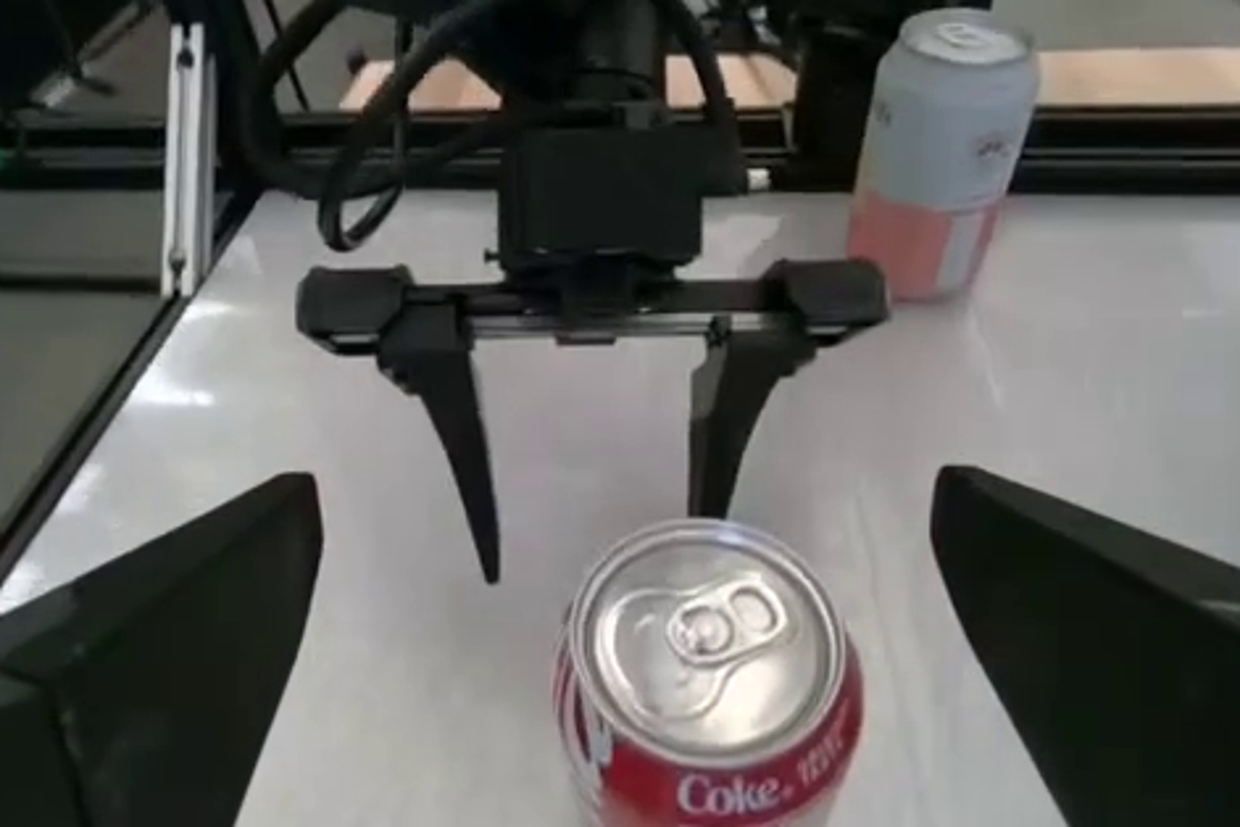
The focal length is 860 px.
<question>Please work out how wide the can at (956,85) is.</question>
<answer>~63 mm</answer>
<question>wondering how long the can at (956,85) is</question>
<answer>~129 mm</answer>
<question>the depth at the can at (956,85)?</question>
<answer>~343 mm</answer>
